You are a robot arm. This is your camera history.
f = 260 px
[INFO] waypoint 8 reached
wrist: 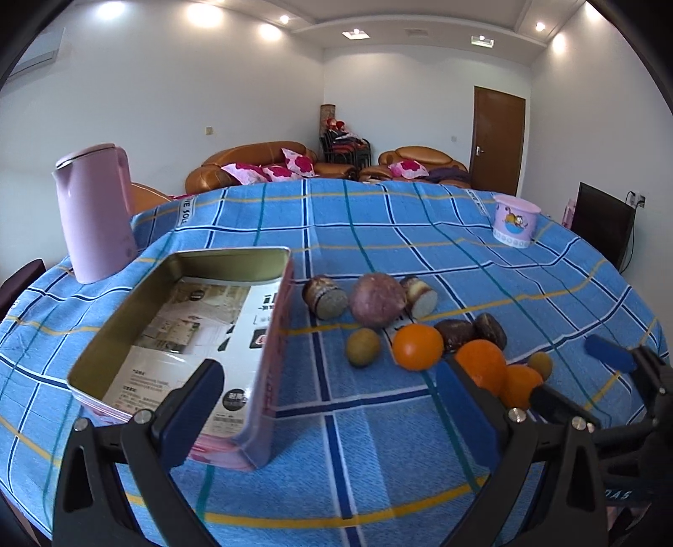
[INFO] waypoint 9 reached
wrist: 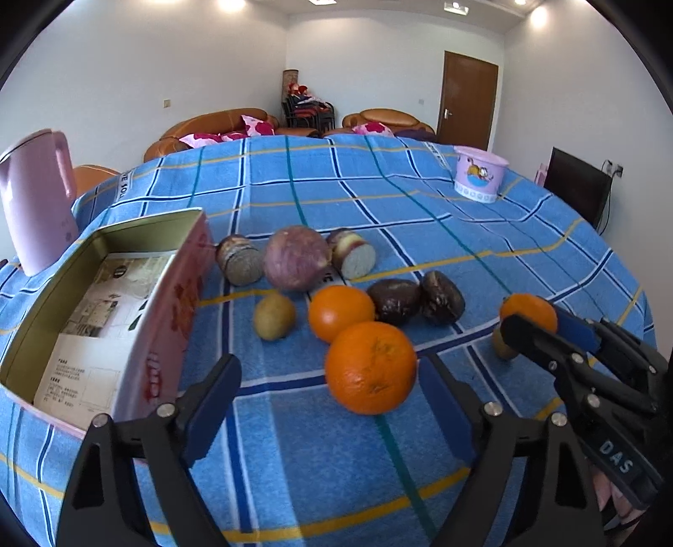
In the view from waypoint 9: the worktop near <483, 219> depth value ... 12.5 in
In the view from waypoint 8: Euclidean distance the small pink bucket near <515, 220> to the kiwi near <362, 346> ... 15.9 in
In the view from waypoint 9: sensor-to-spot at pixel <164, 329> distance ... 4.8 in
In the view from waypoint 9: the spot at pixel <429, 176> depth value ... 16.7 in
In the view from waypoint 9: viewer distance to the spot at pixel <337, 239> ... 7.7 in
